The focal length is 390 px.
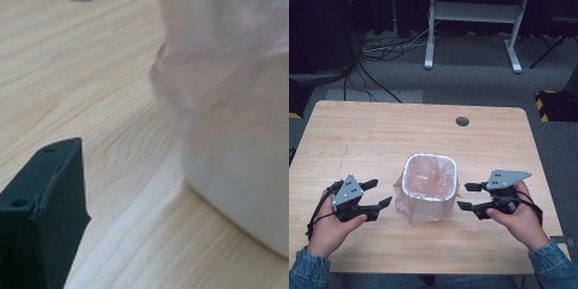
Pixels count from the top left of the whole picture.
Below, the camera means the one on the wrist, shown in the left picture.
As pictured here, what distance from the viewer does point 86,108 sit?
0.984 ft

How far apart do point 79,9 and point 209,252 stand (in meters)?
0.34

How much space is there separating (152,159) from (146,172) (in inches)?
0.46

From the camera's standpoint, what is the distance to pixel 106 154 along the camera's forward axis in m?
0.26

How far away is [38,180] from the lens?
0.279ft

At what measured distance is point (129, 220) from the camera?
0.22 meters

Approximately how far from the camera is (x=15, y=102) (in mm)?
310

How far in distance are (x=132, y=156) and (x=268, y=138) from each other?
0.376ft

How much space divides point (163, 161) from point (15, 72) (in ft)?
0.57

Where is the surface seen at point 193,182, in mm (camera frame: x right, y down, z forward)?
(29, 22, 224)

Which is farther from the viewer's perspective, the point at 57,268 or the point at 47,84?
the point at 47,84

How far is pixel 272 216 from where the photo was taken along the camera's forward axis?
0.598 feet

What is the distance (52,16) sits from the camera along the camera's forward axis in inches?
16.86

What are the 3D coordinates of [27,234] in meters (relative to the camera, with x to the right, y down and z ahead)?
(-0.022, 0.017, 0.074)

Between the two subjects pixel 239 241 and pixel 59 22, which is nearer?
pixel 239 241

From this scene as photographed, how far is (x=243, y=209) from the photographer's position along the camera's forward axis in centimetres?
19.6

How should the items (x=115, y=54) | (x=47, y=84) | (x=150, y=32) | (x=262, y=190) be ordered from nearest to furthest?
(x=262, y=190) < (x=47, y=84) < (x=115, y=54) < (x=150, y=32)
